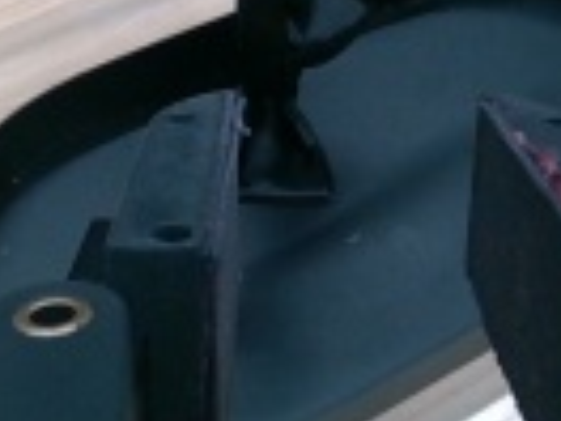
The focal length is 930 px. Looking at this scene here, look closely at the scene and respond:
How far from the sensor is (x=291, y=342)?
0.994ft

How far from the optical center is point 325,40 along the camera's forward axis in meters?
0.298

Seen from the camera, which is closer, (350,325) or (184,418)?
(184,418)

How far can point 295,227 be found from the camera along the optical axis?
328 mm

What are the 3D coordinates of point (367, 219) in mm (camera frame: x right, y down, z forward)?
(31, 2, 332)

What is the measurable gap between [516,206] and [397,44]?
303 millimetres

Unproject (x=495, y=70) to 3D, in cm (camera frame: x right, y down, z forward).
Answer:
(8.8, -5.8, 37.7)

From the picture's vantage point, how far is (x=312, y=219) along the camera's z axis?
0.331m

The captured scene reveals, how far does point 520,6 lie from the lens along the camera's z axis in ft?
1.314

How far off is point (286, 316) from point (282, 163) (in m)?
0.061

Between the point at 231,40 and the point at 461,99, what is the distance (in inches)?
3.72

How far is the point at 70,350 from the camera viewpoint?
2.65 inches

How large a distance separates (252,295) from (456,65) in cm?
13.7

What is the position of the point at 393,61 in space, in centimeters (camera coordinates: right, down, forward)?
(4.7, -6.2, 37.9)

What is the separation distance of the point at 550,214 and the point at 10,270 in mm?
261

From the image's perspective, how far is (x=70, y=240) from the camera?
323 millimetres

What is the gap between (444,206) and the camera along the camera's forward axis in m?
0.336

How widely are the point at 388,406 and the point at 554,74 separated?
0.544 feet

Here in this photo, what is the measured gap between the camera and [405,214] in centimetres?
33.3
